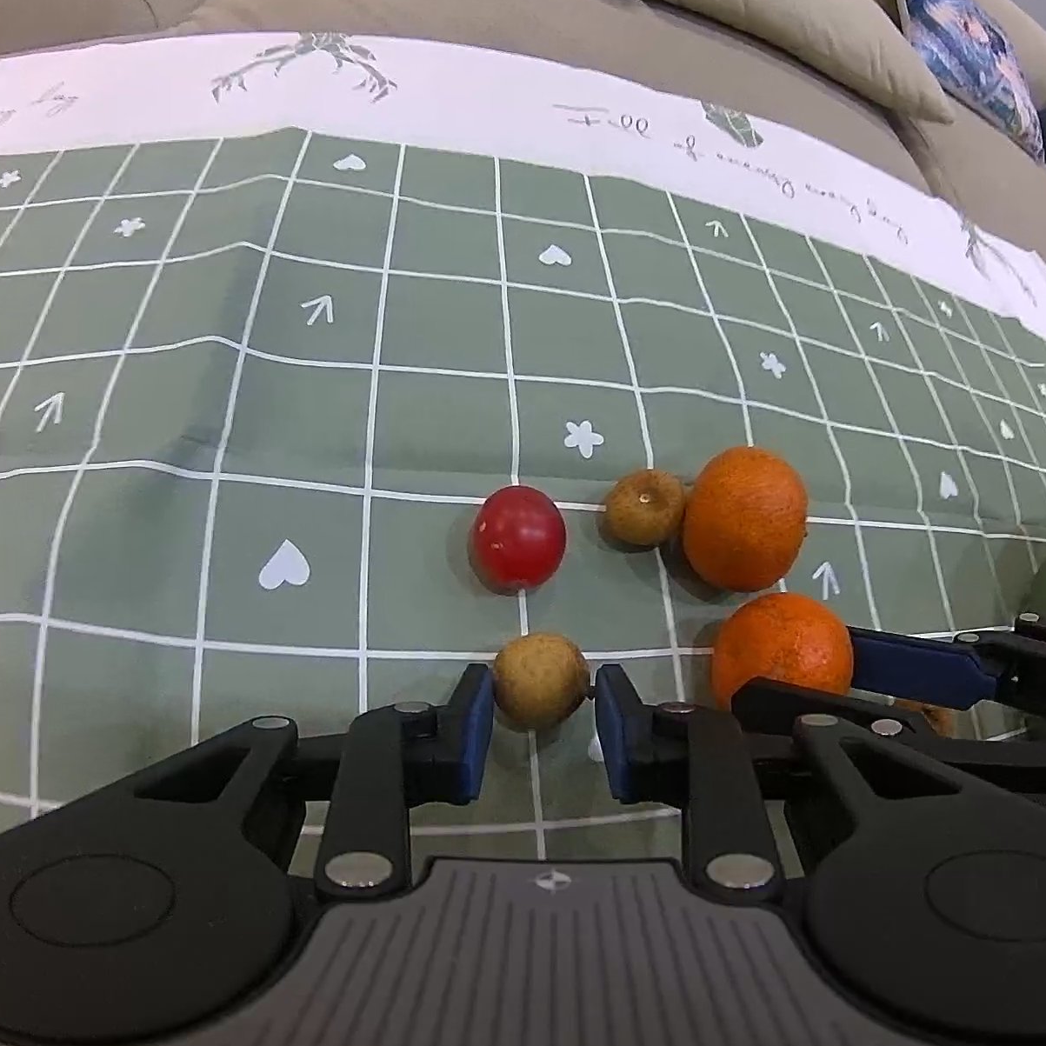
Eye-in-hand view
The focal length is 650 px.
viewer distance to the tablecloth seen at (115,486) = 0.161m
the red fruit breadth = 0.027m
